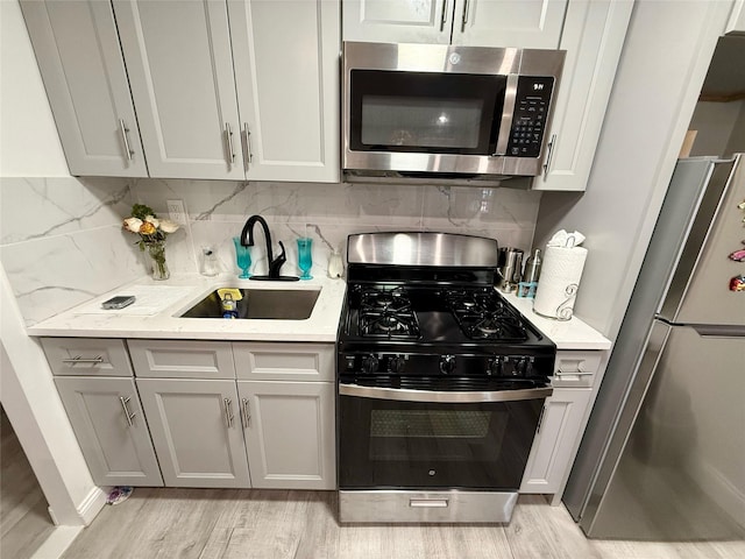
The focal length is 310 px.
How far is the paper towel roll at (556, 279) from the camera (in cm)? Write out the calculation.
Opposite edges: (567, 247), (550, 318)
Actual size ~ 30.4 cm
Size in pixels = sqrt((567 - 550)**2 + (318 - 247)**2) = 73 px
Depth = focal length * actual size / size in pixels = 310 * 30.4 / 73 = 129.1 cm
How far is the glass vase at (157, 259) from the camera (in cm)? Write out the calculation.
Opposite edges: (155, 243), (162, 280)
Actual size ~ 19.6 cm
Size in pixels = sqrt((162 - 155)**2 + (280 - 243)**2) = 38 px
Depth = focal length * actual size / size in pixels = 310 * 19.6 / 38 = 159.9 cm
